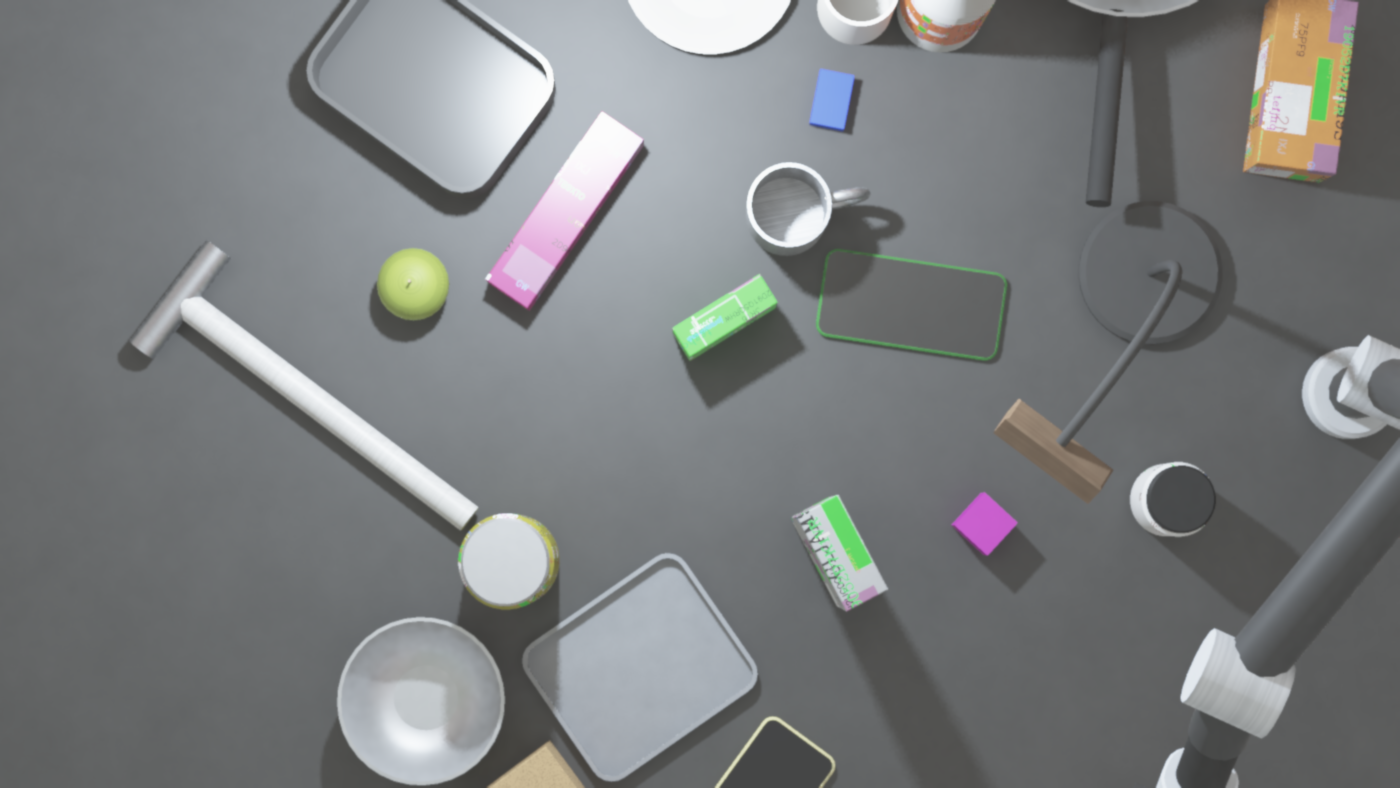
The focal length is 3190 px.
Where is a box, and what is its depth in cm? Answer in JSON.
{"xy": [1301, 88], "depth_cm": 270.8}
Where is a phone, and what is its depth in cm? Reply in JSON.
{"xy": [911, 304], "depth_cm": 276.2}
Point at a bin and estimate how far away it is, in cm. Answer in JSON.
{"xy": [434, 86], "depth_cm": 277.4}
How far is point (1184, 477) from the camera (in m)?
2.670
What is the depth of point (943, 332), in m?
2.761
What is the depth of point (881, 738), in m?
2.755
